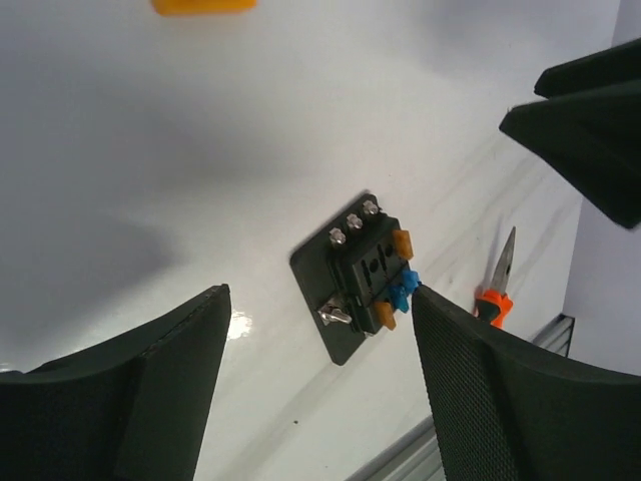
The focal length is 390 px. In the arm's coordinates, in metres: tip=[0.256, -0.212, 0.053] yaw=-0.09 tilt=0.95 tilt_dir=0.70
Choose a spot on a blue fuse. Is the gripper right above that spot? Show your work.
Blue fuse: at (397, 291)
Going straight down, the gripper lands at: (239, 264)
Offset right in the picture ≈ 0.093 m
Offset up in the picture ≈ -0.032 m
Picture right, in the arm's axes = (cos(yaw), sin(yaw)) = (cos(-0.09), sin(-0.09)) = (0.996, -0.090)
Picture up, in the arm's axes = (-sin(yaw), cos(yaw)) = (0.090, 0.996)
Move = offset right * picture right + offset up * picture up = 0.093 * (0.996, -0.090) + (-0.032) * (0.090, 0.996) = (0.090, -0.040) m
New position = tip + move = (0.256, -0.212) + (0.090, -0.040) = (0.346, -0.252) m
Distance to move = sqrt(0.090^2 + (-0.040)^2) = 0.098 m
Lined up (within 0.02 m)? 0.098 >= 0.02, so no
